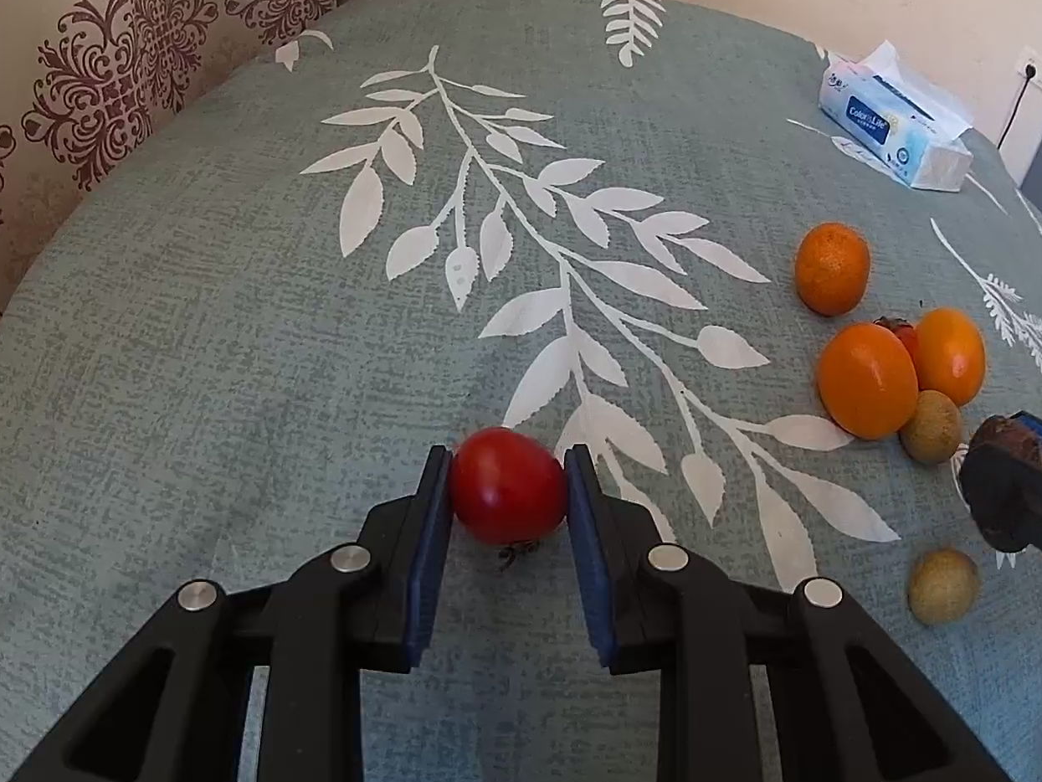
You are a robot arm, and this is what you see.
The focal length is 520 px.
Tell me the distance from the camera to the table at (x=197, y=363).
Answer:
Approximately 14.0 cm.
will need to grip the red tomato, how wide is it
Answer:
Around 2.9 cm across.
